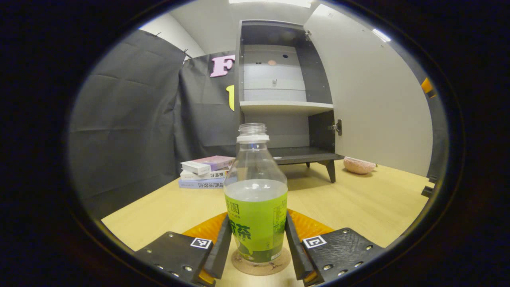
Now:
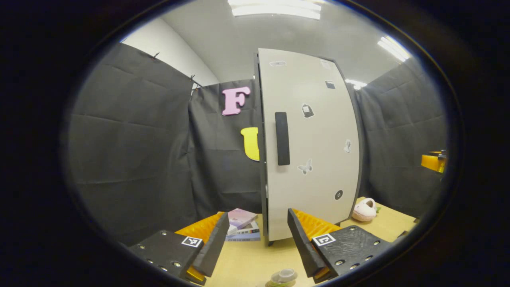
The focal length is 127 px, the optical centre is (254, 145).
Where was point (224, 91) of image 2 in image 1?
[213, 58]
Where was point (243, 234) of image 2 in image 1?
[217, 177]
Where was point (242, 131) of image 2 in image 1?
[227, 88]
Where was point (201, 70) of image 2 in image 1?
[191, 45]
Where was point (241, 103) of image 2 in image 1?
[229, 66]
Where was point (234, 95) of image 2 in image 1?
[222, 61]
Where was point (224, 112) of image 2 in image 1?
[212, 74]
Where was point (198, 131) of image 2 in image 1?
[186, 90]
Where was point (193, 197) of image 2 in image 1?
[175, 154]
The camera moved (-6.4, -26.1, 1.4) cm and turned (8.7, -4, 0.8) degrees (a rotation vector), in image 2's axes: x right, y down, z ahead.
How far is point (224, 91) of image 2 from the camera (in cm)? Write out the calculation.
In image 1: (213, 58)
Lens distortion: too large to triangulate
Estimated depth ≈ 116.5 cm
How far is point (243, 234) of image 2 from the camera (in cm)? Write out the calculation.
In image 1: (217, 177)
Lens distortion: too large to triangulate
Estimated depth ≈ 46.3 cm
